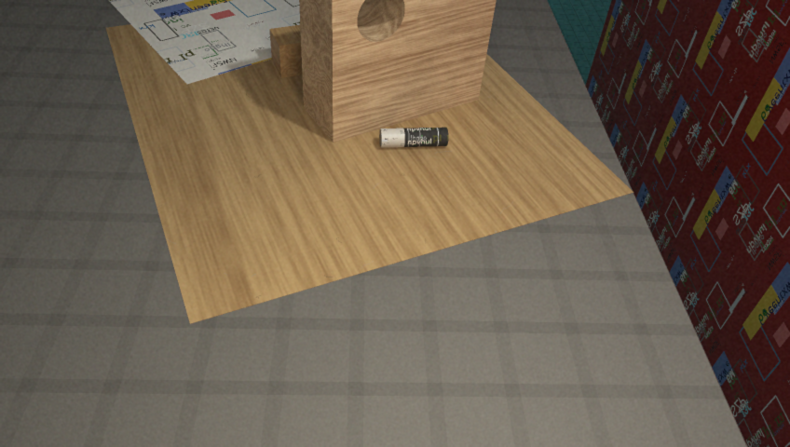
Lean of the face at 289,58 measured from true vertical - 0 degrees
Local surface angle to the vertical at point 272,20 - 90 degrees
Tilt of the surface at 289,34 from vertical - 90 degrees
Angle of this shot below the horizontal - 44 degrees
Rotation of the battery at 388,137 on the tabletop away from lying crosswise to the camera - 7 degrees
